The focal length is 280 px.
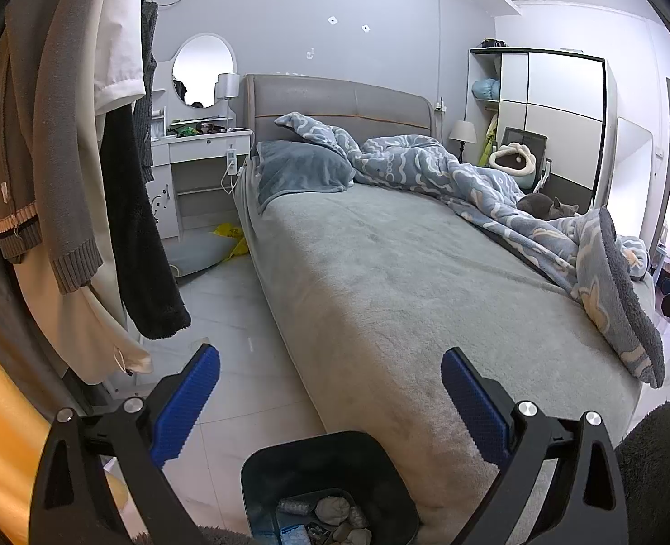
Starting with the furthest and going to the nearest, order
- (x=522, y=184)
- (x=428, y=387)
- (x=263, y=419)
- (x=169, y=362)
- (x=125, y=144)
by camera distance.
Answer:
(x=522, y=184) → (x=169, y=362) → (x=263, y=419) → (x=125, y=144) → (x=428, y=387)

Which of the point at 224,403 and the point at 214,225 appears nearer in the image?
the point at 224,403

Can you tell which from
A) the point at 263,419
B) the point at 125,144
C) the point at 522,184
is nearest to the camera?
the point at 125,144

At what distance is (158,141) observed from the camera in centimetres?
118.4

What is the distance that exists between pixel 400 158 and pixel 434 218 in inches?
16.16

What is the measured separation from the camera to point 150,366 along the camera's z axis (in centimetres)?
44.3

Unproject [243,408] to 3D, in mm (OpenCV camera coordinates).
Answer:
(-257, 386, 689)

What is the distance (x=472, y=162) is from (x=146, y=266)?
3006 millimetres

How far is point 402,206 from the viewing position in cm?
94.7

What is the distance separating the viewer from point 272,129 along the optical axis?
152.5 centimetres

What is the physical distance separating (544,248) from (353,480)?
0.696 metres

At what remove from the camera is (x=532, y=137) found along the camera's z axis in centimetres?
170.9

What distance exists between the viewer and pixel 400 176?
3.726 ft

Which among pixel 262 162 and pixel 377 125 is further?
pixel 377 125

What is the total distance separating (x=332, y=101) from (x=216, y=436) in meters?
1.956

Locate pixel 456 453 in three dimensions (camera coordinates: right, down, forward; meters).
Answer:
(0.134, 0.198, 0.235)

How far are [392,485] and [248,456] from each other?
0.397m

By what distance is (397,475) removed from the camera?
0.324 meters

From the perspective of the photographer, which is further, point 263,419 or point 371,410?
point 263,419

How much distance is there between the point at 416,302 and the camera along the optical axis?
0.442 m

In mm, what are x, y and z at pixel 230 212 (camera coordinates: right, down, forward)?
(-713, -411, 1785)

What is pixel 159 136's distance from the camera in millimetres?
1315

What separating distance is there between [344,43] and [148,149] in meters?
1.728
